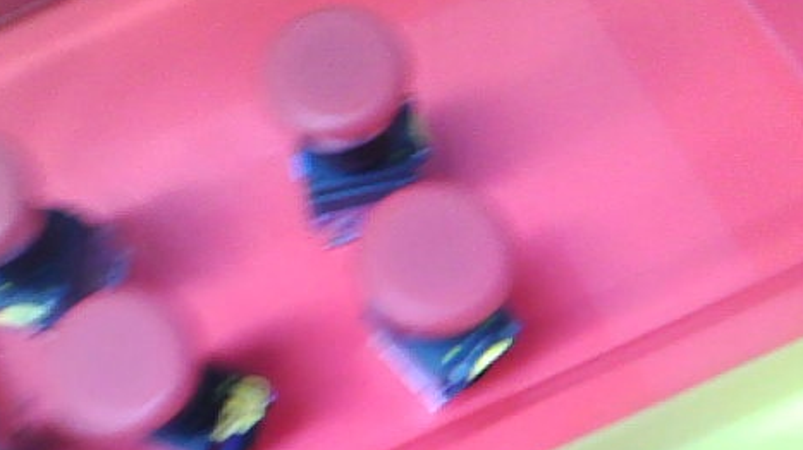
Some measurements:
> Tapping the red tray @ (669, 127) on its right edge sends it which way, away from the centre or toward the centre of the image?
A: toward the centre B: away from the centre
A
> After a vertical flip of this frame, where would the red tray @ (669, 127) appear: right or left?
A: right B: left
A
